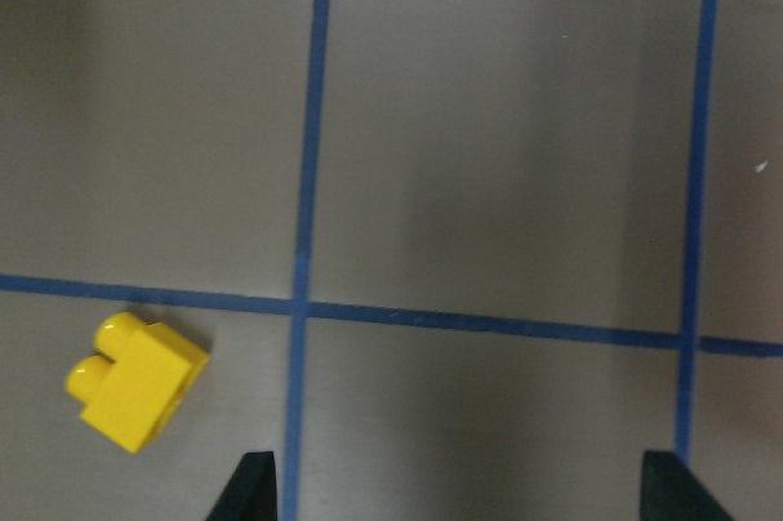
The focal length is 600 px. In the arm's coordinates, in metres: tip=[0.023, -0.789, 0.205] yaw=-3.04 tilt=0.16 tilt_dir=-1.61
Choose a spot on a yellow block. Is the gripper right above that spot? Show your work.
Yellow block: at (130, 386)
Spot straight below the gripper: (432, 353)
Offset right in the picture: about -0.172 m
Offset up in the picture: about -0.011 m
Picture right, in the arm's axes = (cos(yaw), sin(yaw)) = (cos(-3.04), sin(-3.04)) = (-0.995, -0.101)
Picture up, in the arm's axes = (-sin(yaw), cos(yaw)) = (0.101, -0.995)
Move = offset right * picture right + offset up * picture up = -0.172 * (-0.995, -0.101) + (-0.011) * (0.101, -0.995) = (0.170, 0.028) m
New position = tip + move = (0.023, -0.789) + (0.170, 0.028) = (0.193, -0.761) m
Length of the move = sqrt(0.170^2 + 0.028^2) = 0.172 m
Lined up (within 0.02 m)? 0.172 >= 0.02, so no
